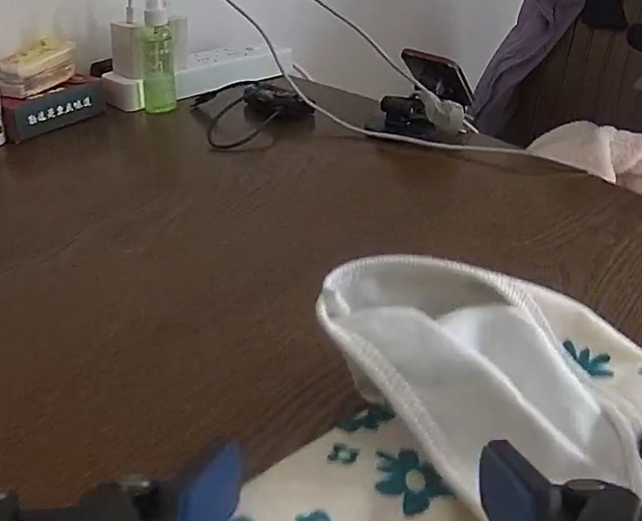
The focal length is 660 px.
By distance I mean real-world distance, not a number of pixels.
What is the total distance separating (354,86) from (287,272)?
0.670m

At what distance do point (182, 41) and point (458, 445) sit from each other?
1.848ft

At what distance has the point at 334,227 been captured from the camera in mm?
421

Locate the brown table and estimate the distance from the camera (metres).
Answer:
(26,303), 0.341 metres

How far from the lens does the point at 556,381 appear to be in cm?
20.0

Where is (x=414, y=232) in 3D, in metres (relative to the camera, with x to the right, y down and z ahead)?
(0.059, -0.018, 0.416)

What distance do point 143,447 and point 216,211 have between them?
214 mm

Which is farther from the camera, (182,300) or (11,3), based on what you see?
(11,3)

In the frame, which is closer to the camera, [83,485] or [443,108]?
[83,485]

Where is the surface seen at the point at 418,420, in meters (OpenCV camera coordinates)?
(0.031, 0.051, 0.204)

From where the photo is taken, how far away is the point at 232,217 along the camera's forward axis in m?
0.431

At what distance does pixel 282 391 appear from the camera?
28.4cm

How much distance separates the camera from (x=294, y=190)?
467 mm

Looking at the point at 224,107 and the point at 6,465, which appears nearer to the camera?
the point at 6,465

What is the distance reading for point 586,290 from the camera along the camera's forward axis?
1.179ft

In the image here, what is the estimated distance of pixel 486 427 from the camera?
193 millimetres

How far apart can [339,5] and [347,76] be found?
0.112 meters

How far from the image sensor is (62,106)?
0.584 m
